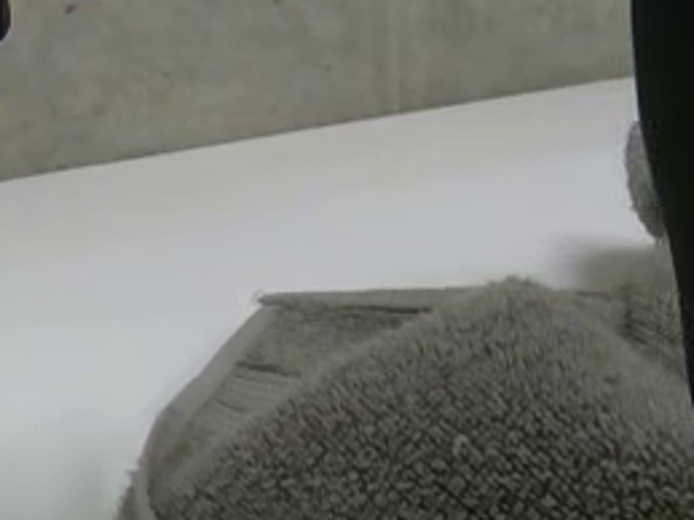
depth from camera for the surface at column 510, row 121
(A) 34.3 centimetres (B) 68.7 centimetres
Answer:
B
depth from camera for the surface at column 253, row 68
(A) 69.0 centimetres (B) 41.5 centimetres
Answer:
A
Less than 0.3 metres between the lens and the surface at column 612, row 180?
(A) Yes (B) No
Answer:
B
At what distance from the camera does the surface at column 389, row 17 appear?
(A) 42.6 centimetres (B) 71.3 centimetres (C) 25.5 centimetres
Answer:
B
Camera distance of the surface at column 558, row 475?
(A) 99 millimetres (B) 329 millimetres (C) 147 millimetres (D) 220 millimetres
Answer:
D
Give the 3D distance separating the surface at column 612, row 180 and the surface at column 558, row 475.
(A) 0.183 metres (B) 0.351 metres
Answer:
B
